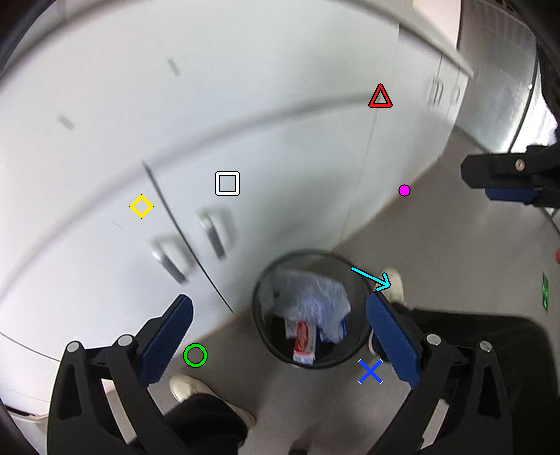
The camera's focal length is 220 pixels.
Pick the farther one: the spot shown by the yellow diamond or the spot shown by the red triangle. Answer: the spot shown by the red triangle
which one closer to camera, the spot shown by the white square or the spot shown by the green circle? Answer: the spot shown by the white square
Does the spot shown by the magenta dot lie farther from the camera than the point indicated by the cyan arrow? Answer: yes
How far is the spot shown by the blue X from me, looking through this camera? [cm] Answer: 52.1 centimeters
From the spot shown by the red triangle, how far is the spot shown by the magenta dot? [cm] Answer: 81.9 centimeters
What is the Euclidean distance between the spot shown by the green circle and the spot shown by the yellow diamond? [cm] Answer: 55.3 centimeters
